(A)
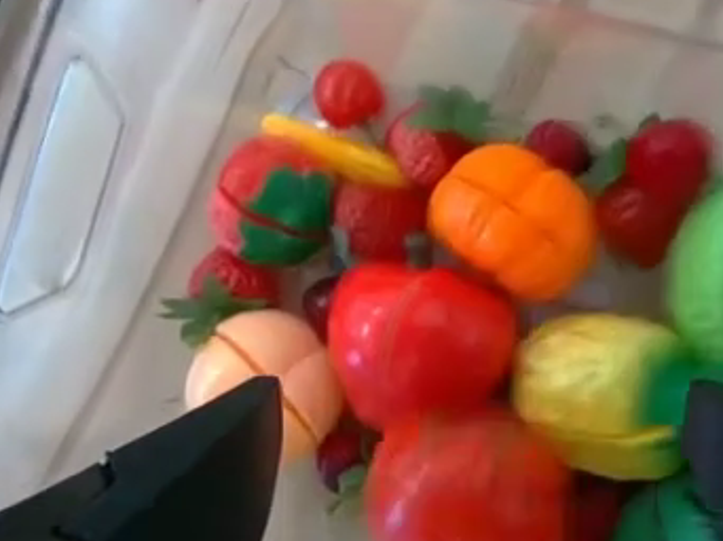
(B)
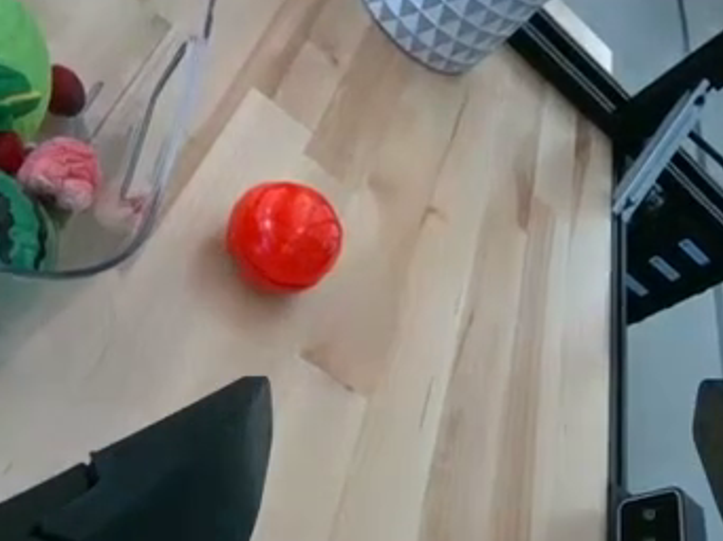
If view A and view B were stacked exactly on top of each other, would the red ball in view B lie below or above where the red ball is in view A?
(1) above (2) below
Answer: (1)
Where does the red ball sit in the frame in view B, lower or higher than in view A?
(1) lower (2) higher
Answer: (2)
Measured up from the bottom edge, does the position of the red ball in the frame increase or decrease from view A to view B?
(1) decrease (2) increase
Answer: (2)
